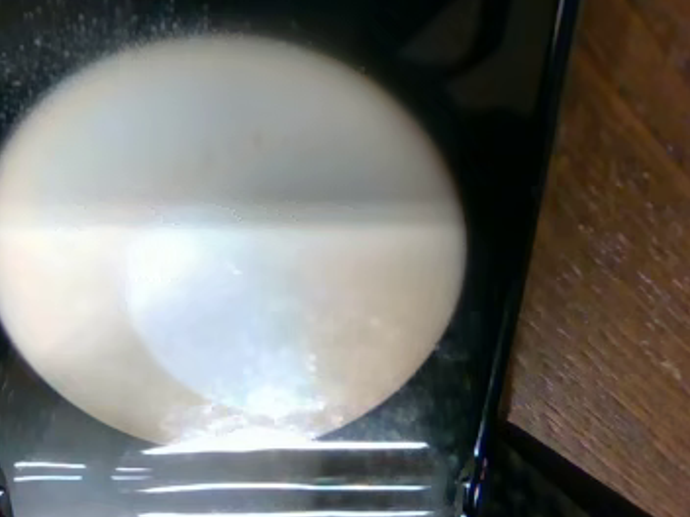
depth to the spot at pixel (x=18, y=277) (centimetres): 6.9
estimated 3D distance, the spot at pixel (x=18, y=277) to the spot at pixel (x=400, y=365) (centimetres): 4.7
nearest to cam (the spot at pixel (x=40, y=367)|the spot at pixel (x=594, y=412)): spot at pixel (x=40, y=367)
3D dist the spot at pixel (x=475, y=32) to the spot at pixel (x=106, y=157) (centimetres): 4.0
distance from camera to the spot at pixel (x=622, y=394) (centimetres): 10.6
